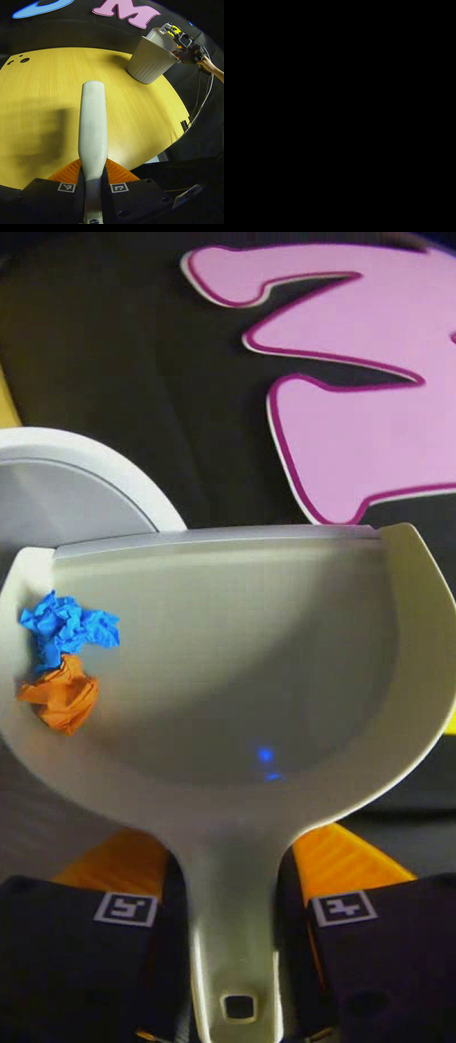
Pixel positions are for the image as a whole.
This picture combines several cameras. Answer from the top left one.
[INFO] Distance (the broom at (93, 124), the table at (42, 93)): 26.9 cm
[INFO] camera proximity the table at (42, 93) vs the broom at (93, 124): the broom
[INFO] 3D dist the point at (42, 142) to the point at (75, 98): 18.8 cm
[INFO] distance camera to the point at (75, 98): 30.6 cm
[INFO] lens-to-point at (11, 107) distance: 19.7 cm
